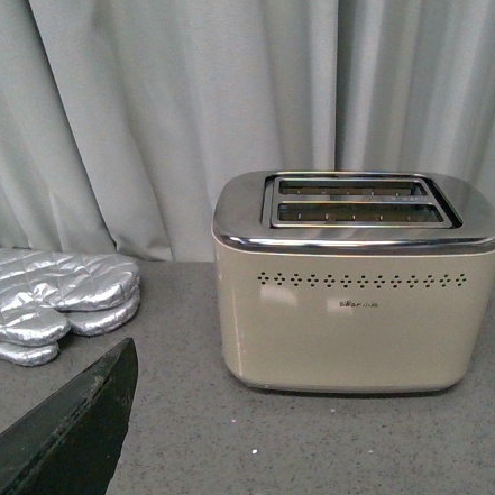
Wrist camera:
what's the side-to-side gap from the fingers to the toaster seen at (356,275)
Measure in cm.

Right 5.5 centimetres.

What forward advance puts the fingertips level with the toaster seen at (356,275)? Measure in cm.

21.9 centimetres.

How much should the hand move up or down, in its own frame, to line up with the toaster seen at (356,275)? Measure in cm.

Down 12.4 centimetres.

